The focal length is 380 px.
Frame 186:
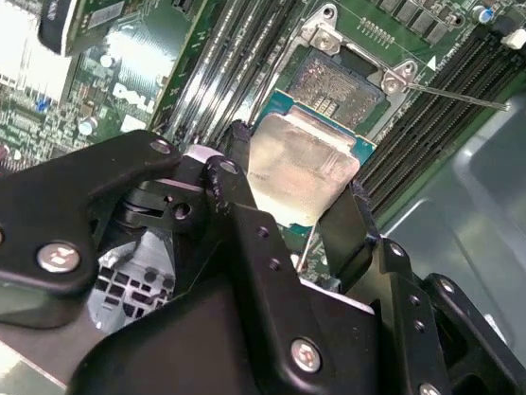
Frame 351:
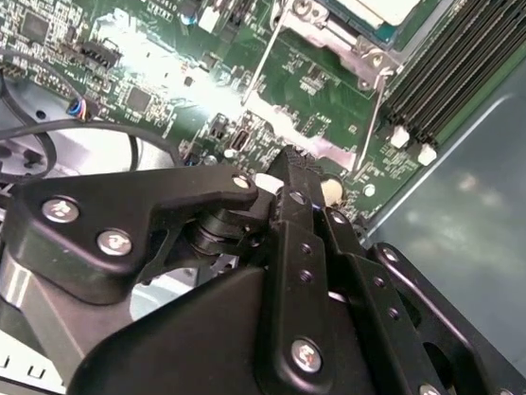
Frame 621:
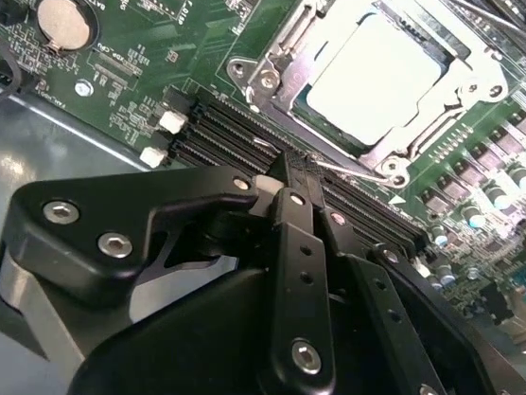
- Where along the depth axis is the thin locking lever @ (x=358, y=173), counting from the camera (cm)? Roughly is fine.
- 18 cm
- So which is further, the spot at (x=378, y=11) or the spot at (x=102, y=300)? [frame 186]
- The spot at (x=102, y=300)
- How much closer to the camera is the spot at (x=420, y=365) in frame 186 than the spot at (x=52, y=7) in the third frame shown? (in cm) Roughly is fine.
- 7 cm
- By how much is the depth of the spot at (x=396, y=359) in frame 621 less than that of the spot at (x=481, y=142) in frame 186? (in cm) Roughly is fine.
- 16 cm
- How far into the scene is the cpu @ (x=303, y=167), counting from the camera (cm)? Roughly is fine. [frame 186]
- 14 cm
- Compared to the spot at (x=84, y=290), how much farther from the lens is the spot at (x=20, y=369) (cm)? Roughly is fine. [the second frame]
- 14 cm
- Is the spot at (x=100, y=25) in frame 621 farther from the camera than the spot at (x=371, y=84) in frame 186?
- No
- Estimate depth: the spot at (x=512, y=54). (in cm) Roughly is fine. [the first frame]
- 20 cm
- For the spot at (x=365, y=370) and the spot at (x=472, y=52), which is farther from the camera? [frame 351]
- The spot at (x=472, y=52)
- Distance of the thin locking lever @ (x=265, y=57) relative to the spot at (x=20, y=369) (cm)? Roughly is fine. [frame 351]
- 21 cm
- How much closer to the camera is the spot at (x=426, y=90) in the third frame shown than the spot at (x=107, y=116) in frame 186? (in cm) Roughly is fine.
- 8 cm
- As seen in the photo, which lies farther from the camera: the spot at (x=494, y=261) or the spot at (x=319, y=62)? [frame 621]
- The spot at (x=494, y=261)
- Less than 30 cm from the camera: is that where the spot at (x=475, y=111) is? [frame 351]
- Yes
